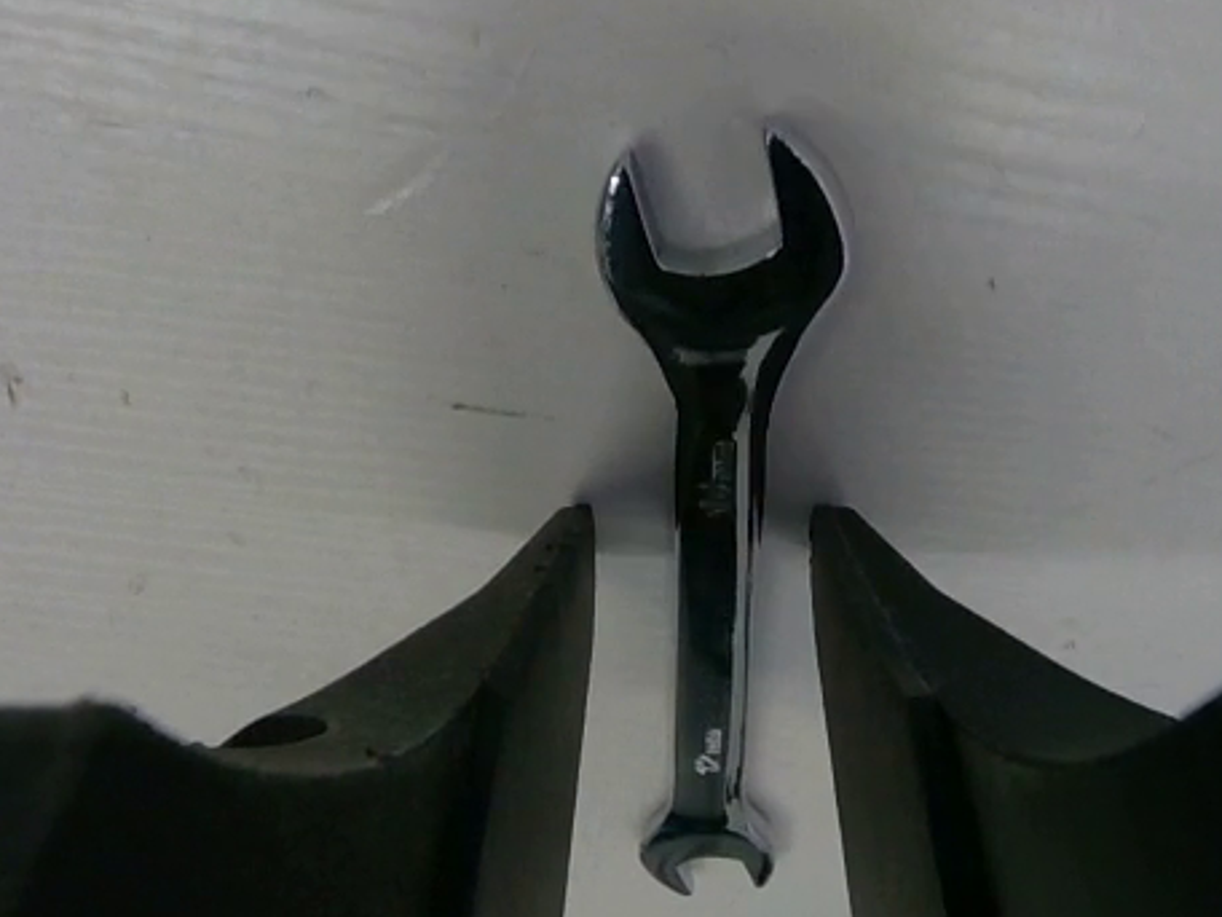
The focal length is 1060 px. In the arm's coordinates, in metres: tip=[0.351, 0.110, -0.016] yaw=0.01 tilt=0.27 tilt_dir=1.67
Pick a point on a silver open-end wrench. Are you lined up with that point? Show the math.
Silver open-end wrench: at (719, 331)
Where the gripper would land: (703, 532)
Offset right in the picture ≈ 0.002 m
Offset up in the picture ≈ 0.034 m
Picture right, in the arm's axes = (cos(yaw), sin(yaw)) = (cos(0.01), sin(0.01)) = (1.000, 0.010)
Picture up, in the arm's axes = (-sin(yaw), cos(yaw)) = (-0.010, 1.000)
Move = offset right * picture right + offset up * picture up = 0.002 * (1.000, 0.010) + 0.034 * (-0.010, 1.000) = (0.002, 0.034) m
New position = tip + move = (0.351, 0.110) + (0.002, 0.034) = (0.353, 0.144) m
Distance to move = sqrt(0.002^2 + 0.034^2) = 0.034 m
Lined up (within 0.02 m)? 0.034 >= 0.02, so no
